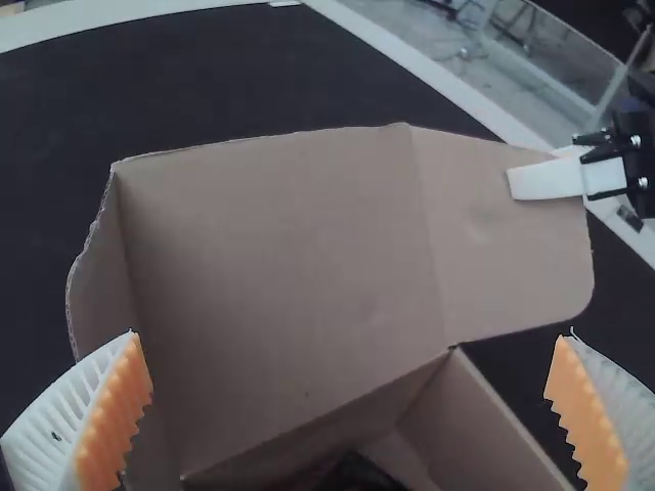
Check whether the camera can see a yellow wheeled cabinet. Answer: Nope.
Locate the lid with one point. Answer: column 308, row 287
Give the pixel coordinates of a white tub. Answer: Not in this picture.
